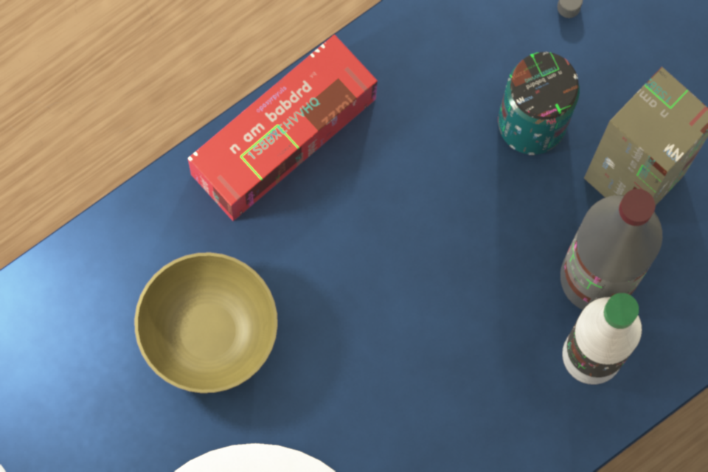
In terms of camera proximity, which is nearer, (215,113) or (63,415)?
(63,415)

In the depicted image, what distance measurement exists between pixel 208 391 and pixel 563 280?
37.1 centimetres

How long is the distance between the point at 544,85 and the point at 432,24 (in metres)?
0.201

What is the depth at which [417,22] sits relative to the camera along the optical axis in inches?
97.00

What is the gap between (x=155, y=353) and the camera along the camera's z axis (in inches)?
92.74

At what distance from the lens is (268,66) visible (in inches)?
122.33

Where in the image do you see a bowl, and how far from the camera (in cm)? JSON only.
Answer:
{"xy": [206, 322], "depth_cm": 238.5}

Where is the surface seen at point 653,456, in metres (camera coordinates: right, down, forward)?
(0.374, 0.276, 3.002)

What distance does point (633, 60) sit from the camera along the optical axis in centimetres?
245.9

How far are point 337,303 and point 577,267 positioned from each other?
0.847 ft

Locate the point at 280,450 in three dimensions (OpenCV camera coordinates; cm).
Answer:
(-7.2, 20.9, 234.1)

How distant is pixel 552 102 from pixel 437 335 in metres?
0.267

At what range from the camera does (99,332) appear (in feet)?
7.825

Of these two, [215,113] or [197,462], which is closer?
[197,462]

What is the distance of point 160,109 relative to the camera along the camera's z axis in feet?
10.143

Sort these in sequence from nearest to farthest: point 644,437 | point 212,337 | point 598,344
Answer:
1. point 598,344
2. point 212,337
3. point 644,437

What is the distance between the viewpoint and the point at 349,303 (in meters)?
2.396

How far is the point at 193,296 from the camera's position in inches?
94.05

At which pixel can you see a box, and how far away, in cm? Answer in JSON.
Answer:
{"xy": [283, 127], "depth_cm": 236.7}
